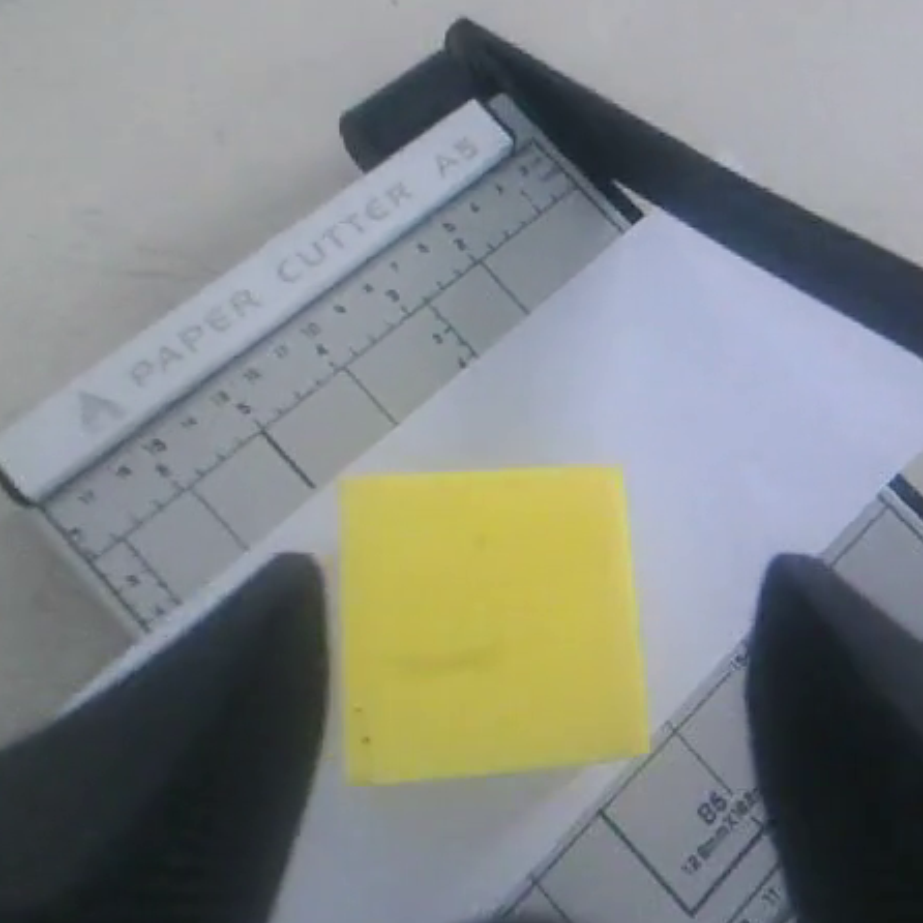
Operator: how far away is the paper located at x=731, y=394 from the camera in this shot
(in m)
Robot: 0.289 metres
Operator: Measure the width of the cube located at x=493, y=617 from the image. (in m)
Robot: 0.061 metres
